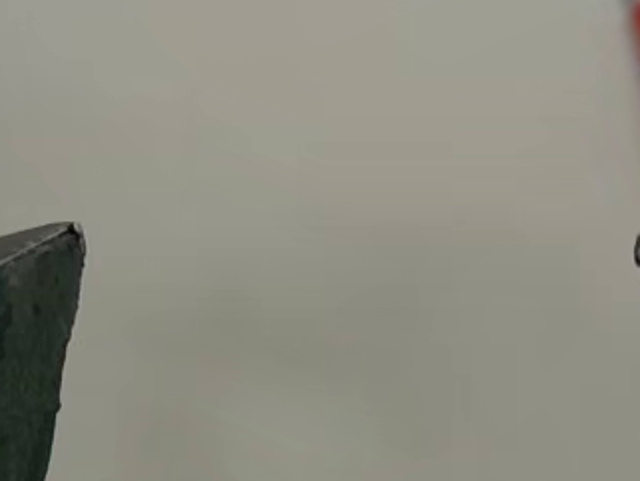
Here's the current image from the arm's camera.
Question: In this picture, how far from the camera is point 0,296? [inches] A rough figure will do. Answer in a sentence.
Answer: Point 0,296 sits 3 in from the camera.

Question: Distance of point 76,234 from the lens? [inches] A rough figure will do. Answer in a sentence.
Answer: From where the picture was taken, point 76,234 is about 4 in away.

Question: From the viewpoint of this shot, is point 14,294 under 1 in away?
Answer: no

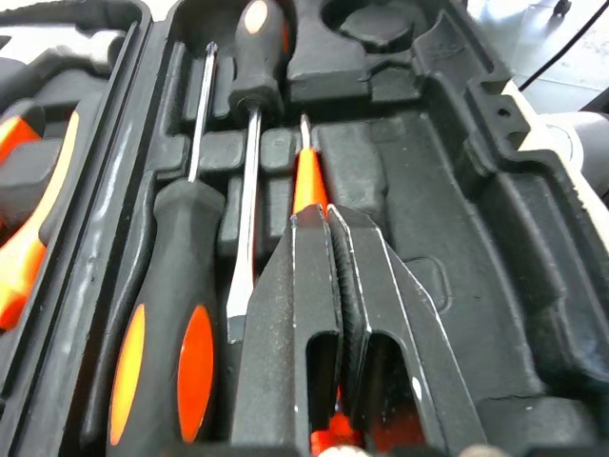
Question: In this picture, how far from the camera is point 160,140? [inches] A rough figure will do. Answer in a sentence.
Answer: Point 160,140 sits 6 in from the camera.

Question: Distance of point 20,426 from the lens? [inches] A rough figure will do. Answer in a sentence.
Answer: From where the picture was taken, point 20,426 is about 4 in away.

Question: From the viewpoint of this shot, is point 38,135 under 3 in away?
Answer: no

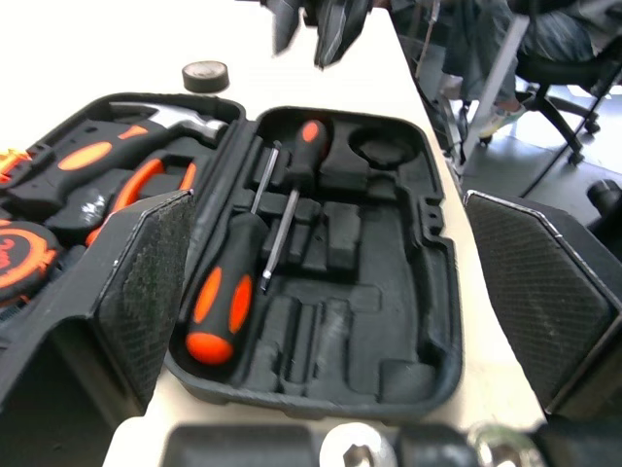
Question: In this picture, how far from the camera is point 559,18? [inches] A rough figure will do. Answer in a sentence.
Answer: Point 559,18 sits 49 in from the camera.

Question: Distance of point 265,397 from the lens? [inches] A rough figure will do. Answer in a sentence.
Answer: From where the picture was taken, point 265,397 is about 6 in away.

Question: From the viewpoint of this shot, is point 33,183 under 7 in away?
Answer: no

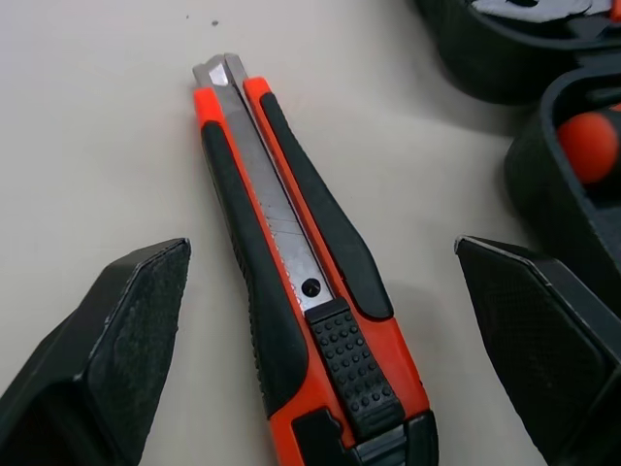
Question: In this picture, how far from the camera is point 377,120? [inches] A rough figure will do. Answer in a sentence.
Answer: Point 377,120 sits 6 in from the camera.

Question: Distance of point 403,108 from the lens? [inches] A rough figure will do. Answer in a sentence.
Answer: From where the picture was taken, point 403,108 is about 6 in away.

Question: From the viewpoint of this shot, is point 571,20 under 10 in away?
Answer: yes

